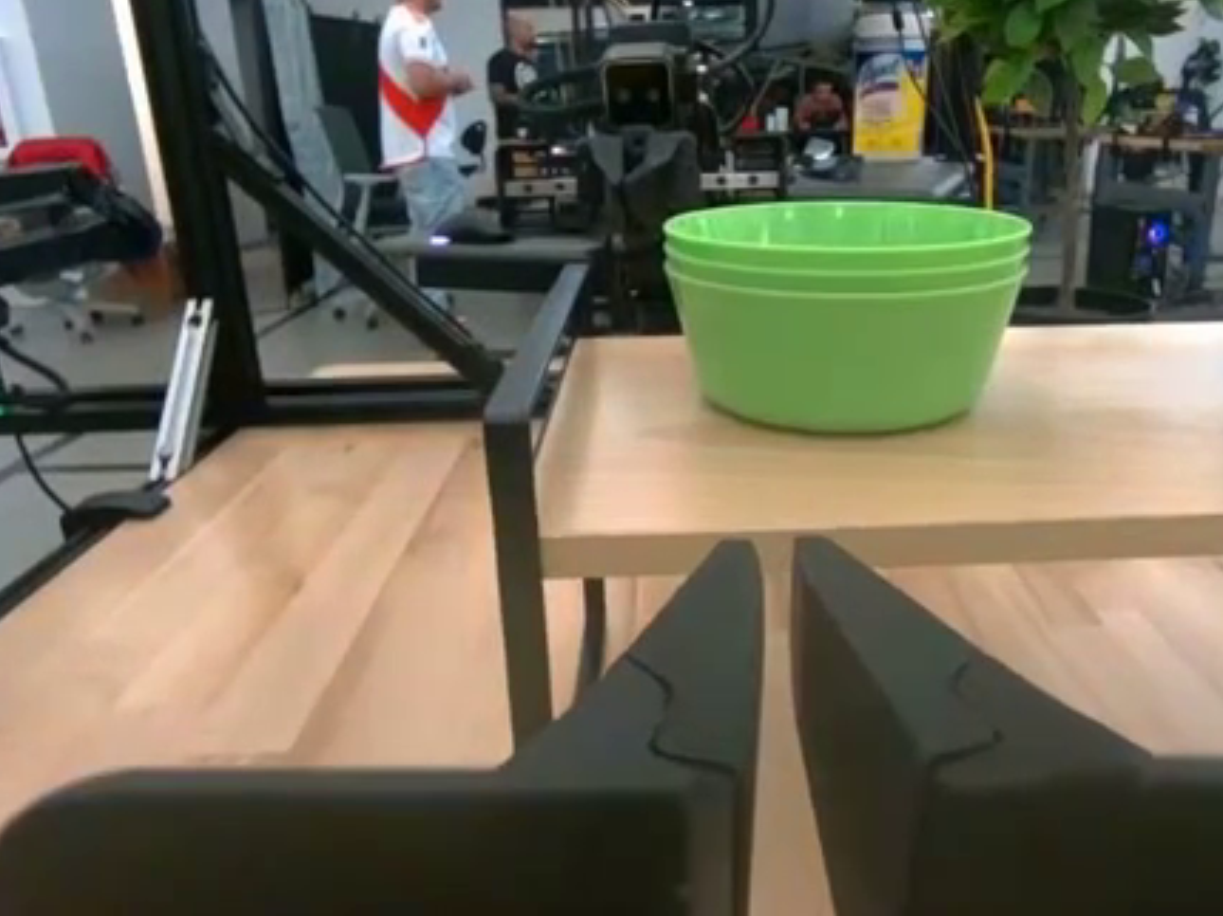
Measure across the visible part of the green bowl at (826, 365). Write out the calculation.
Physical size ≈ 9.6 cm
Opposite edges: (690, 352), (997, 349)
Apparent size = √((997 − 690)² + (352 − 349)²) = 307 px
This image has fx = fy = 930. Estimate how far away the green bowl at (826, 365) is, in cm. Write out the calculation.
Depth = focal length × physical size / apparent size = 930 × 9.6 / 307 = 29.1 cm
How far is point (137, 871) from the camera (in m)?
0.035
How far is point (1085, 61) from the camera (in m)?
0.558
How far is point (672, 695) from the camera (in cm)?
6.7
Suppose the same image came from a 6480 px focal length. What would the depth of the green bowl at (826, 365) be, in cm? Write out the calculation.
Depth = focal length × physical size / apparent size = 6480 × 9.6 / 307 = 202.6 cm
